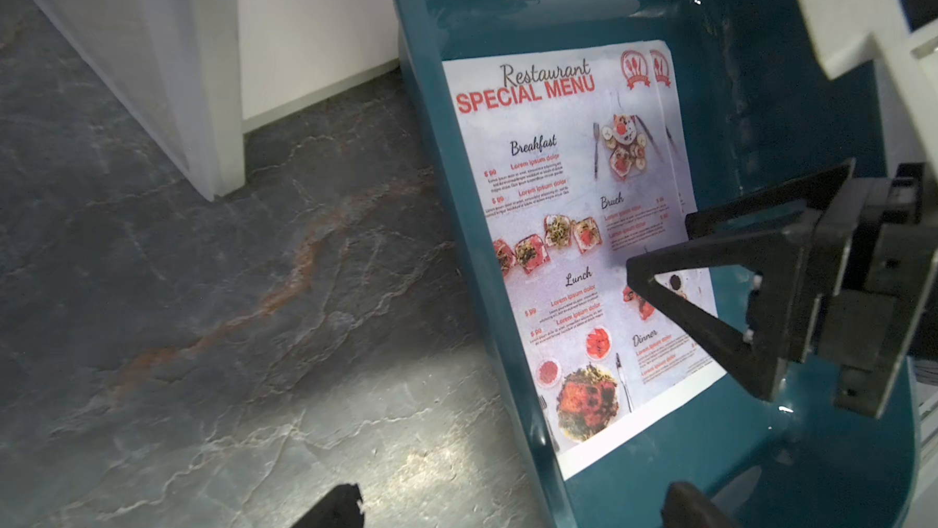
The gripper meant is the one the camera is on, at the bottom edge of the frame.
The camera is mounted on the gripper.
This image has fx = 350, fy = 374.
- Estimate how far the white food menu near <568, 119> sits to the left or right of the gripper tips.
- Approximately 3.4 cm right.
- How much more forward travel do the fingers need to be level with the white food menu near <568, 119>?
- 14.8 cm.
